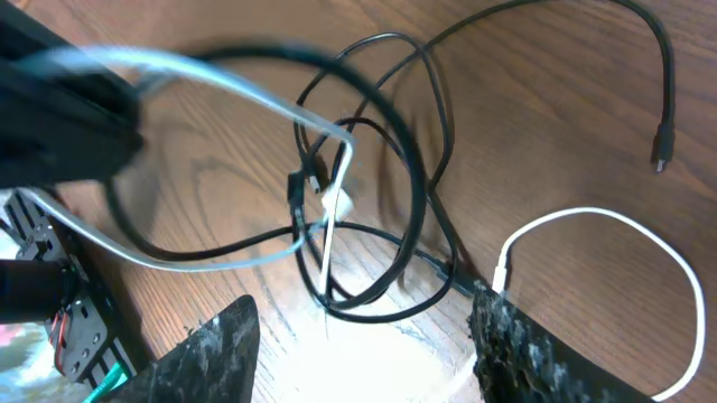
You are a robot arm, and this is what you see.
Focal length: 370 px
1. Could you work out the full three-part move from my fingertips to the black plug seen at (x=663, y=143)? Tell me briefly.
Roughly 19.2 cm right, 1.0 cm up and 14.9 cm forward.
